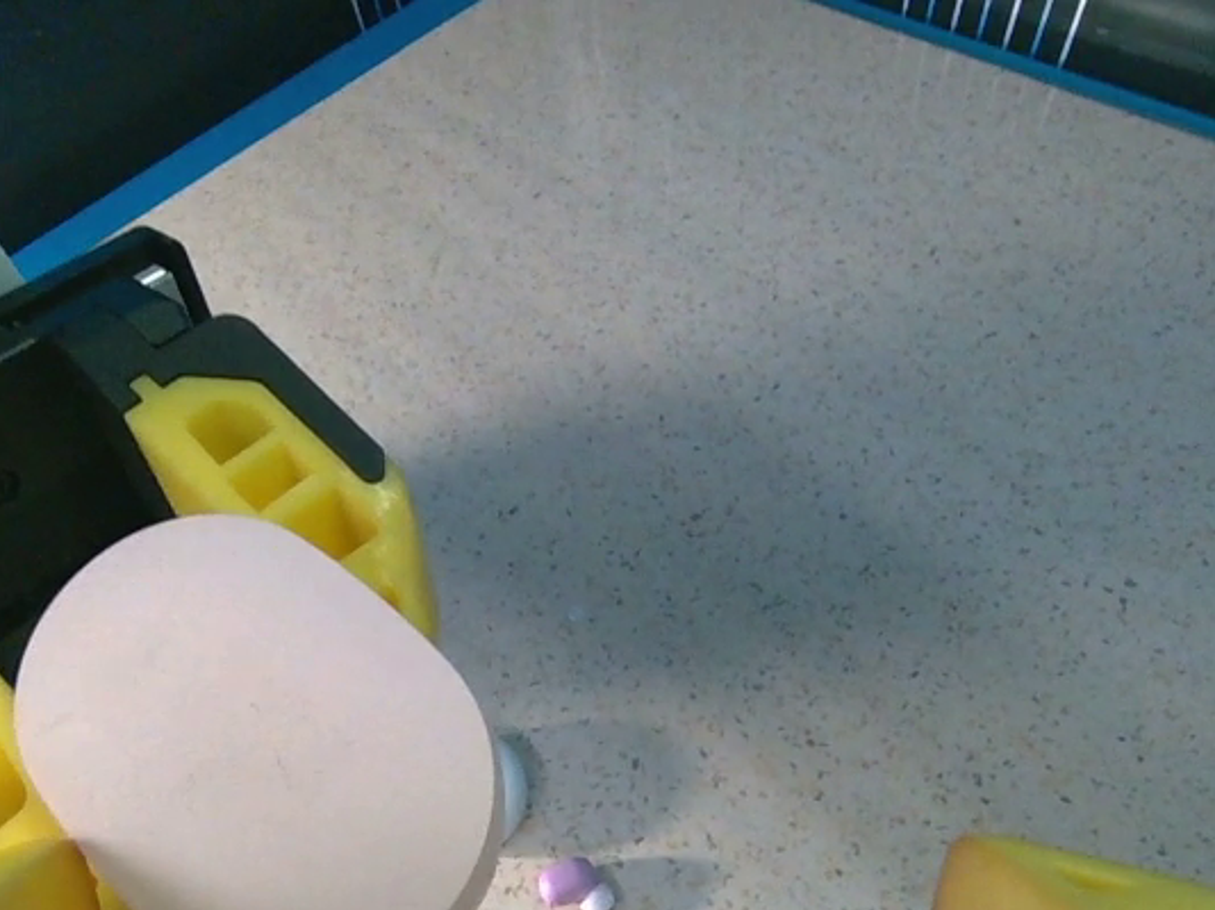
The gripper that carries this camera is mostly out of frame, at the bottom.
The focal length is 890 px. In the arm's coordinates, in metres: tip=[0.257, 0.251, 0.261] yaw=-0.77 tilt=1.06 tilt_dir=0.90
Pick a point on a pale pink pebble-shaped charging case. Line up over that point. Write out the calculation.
Pale pink pebble-shaped charging case: at (258, 751)
Going straight down, the gripper lands at: (512, 886)
Gap right in the image ≈ -0.025 m
Gap up in the image ≈ 0.011 m
Image right, in the arm's axes = (cos(yaw), sin(yaw)) = (cos(-0.77), sin(-0.77)) = (0.718, -0.696)
Image up, in the arm's axes = (-sin(yaw), cos(yaw)) = (0.696, 0.718)
Move = gap right · image right + gap up · image up = -0.025 · (0.718, -0.696) + 0.011 · (0.696, 0.718) = (-0.010, 0.025) m
New position = tip + move = (0.257, 0.251) + (-0.010, 0.025) = (0.247, 0.276) m
Length of the move = √((-0.010)² + 0.025²) = 0.027 m
Lined up to begin with (within 0.02 m)? 0.027 ≥ 0.02, so no
